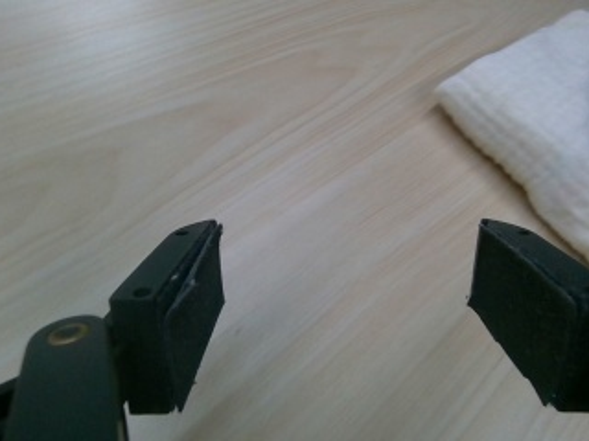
Operator: Does the spot at pixel column 293, row 166 fall at a range of less than 9.9 centimeters from the camera? (yes/no)
Robot: No
Operator: The spot at pixel column 369, row 230 or the spot at pixel column 586, row 304: which one is farther away from the camera?
Robot: spot at pixel column 369, row 230
Operator: i need the depth for the spot at pixel column 186, row 208
Report lengths in centimeters. Number only.
Robot: 16.7
Operator: Tell me if the spot at pixel column 289, row 85 is farther away than the spot at pixel column 115, row 254. (yes/no)
Robot: Yes
Operator: what depth is the spot at pixel column 218, row 45 at
Report lengths in centimeters. Number only.
Robot: 21.4
